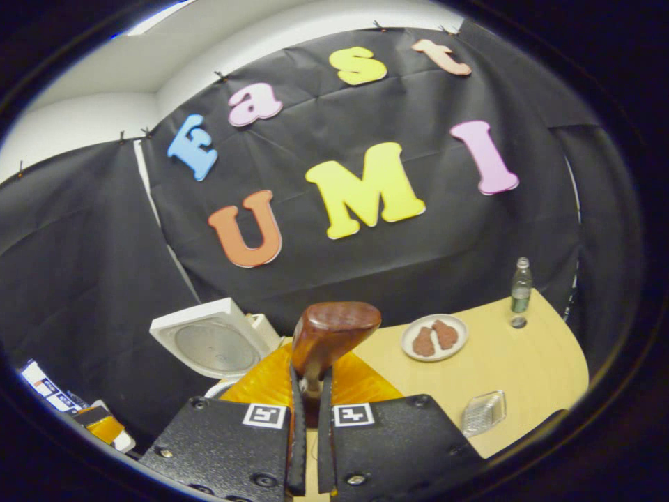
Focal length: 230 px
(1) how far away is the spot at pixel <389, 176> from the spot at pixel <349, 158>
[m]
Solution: 0.157
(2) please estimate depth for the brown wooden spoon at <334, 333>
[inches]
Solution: 2.9
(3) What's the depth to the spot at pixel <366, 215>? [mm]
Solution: 775
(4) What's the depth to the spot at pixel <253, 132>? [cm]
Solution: 75.5
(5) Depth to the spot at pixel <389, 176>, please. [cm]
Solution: 72.8
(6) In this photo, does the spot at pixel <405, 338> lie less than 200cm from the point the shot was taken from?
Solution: Yep
